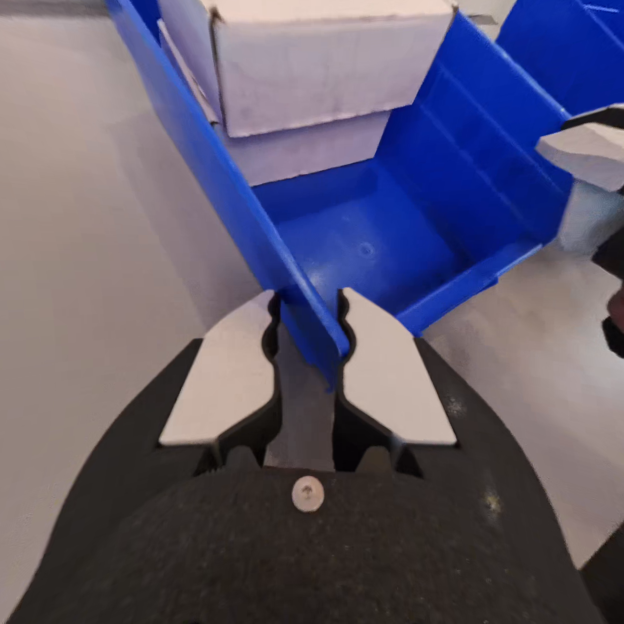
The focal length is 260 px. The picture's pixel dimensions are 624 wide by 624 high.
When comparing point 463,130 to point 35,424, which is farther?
point 463,130

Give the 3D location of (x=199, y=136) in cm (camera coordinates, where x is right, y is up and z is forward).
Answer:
(-5.0, 7.9, 11.7)

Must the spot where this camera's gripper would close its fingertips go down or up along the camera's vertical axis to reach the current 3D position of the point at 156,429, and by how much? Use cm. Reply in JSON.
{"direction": "down", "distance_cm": 3.8}

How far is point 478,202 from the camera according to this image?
0.711 feet

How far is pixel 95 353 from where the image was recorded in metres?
0.16

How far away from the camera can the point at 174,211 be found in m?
0.20

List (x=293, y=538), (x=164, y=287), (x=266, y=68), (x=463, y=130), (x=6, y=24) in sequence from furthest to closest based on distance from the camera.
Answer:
(x=6, y=24)
(x=463, y=130)
(x=164, y=287)
(x=266, y=68)
(x=293, y=538)

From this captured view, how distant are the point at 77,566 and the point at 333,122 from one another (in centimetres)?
24.7

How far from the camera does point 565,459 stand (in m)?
0.20

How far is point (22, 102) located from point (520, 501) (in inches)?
14.66

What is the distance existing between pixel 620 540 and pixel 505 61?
0.38m

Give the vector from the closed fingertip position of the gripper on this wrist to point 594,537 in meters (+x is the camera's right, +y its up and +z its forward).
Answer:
(0.197, -0.166, 0.038)

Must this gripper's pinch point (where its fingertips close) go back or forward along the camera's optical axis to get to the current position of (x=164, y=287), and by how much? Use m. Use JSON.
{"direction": "forward", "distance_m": 0.038}

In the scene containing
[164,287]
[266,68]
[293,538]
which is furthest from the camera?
[164,287]

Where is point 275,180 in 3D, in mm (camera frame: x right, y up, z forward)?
(-32, 115, 229)

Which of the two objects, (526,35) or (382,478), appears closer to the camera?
(382,478)

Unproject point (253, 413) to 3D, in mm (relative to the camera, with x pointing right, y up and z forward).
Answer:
(-15, -26, 67)

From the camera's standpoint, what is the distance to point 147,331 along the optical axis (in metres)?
0.17

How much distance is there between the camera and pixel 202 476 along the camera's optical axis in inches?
2.03

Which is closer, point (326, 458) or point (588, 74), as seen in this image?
point (326, 458)

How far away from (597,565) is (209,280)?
1.230ft

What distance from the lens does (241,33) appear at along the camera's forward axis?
4.72 inches

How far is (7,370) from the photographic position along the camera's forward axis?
147 mm

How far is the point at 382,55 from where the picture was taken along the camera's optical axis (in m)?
0.16

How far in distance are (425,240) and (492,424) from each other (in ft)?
0.68

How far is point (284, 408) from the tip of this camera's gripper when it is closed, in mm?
79

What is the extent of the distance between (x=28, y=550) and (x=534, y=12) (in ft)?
1.93
